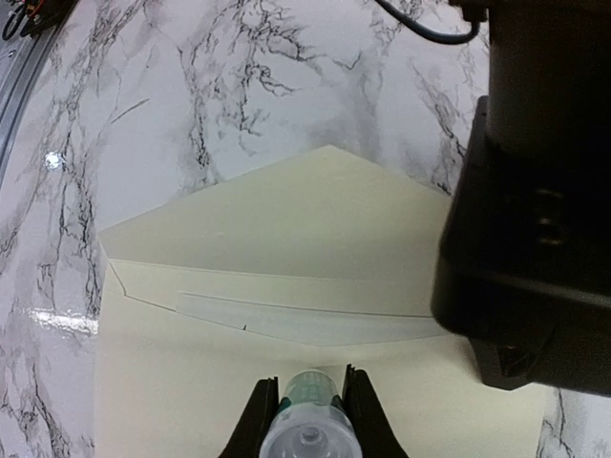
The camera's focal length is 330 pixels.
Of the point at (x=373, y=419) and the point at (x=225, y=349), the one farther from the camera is the point at (x=225, y=349).
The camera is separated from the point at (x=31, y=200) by 168 millimeters.
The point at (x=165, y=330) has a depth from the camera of 136 millimeters.
